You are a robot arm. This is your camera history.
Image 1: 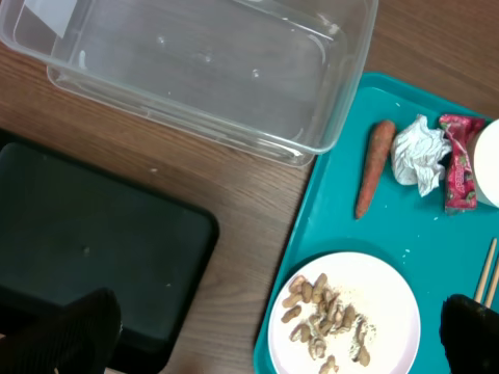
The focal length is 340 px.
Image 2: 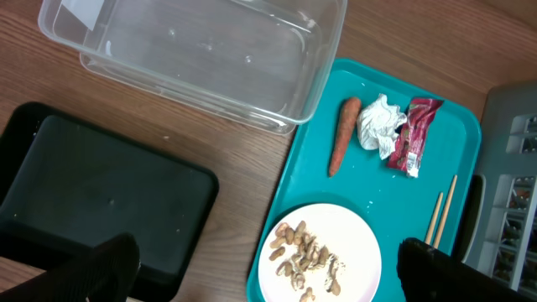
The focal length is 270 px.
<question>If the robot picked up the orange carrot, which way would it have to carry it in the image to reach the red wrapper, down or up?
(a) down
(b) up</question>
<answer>(a) down</answer>
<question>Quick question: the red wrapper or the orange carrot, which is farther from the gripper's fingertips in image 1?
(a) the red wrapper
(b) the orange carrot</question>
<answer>(a) the red wrapper</answer>
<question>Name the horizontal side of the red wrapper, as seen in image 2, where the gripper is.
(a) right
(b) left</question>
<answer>(b) left</answer>
